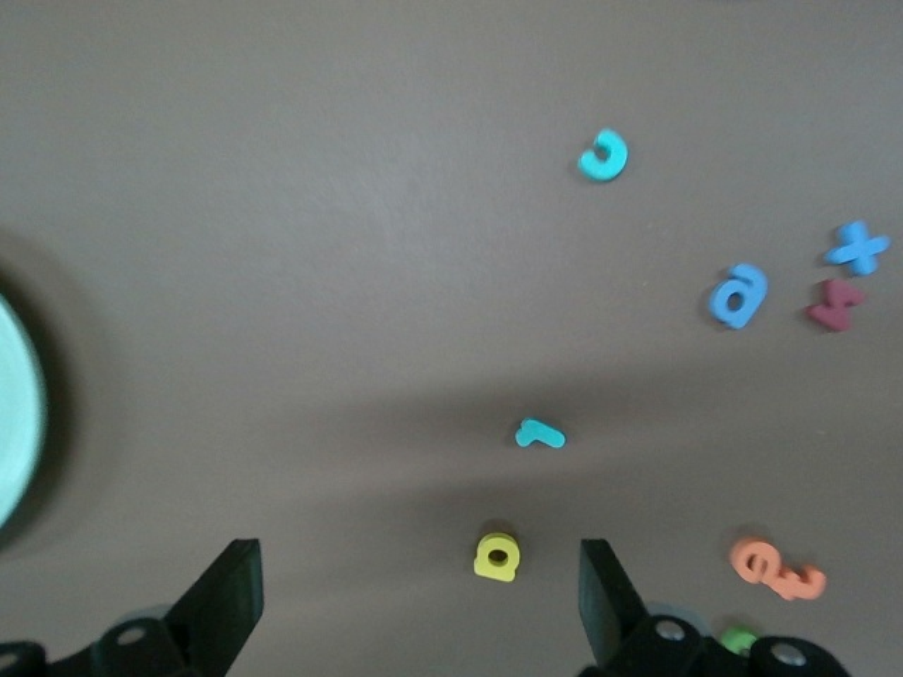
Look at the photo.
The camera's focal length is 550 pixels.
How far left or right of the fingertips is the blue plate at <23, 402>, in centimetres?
21.7cm left
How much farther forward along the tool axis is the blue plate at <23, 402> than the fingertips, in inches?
4.8in
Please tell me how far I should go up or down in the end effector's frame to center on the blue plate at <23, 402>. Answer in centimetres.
2.1cm up
